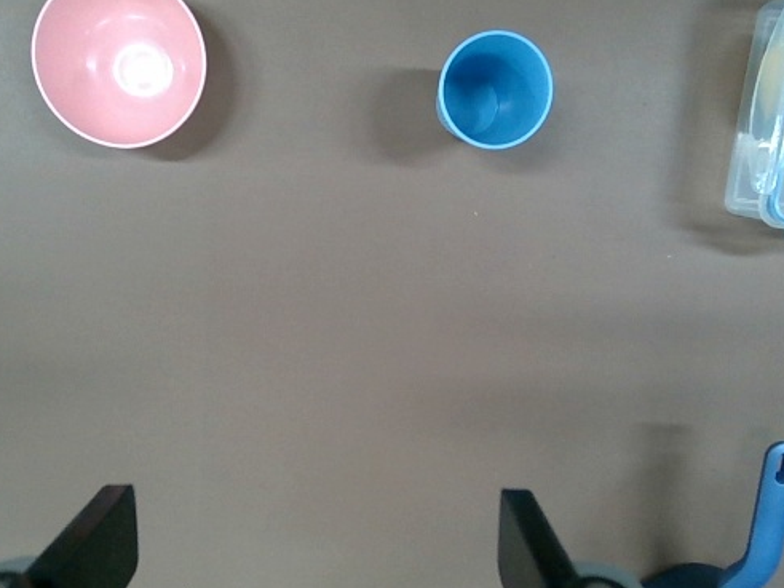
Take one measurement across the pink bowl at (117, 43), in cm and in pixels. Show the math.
Actual size: about 13.4 cm
Edges: (32, 58), (205, 58)
Apparent size = 205 - 32 = 173 px
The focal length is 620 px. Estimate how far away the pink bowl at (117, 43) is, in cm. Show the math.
Depth = focal length * actual size / apparent size = 620 * 13.4 / 173 = 48.0 cm
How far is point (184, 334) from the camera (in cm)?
57.7
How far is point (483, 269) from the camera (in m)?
0.579
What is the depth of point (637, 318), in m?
0.594
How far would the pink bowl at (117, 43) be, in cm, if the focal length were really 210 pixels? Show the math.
Depth = focal length * actual size / apparent size = 210 * 13.4 / 173 = 16.3 cm
